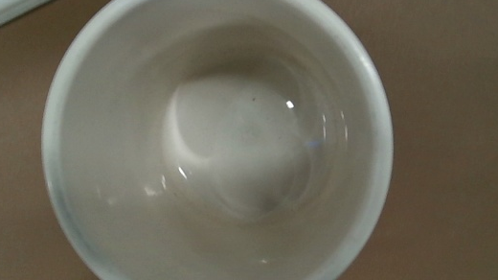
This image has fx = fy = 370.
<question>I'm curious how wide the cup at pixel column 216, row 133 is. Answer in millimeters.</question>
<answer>about 101 mm</answer>
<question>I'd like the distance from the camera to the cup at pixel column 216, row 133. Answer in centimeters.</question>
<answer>about 18.9 cm</answer>
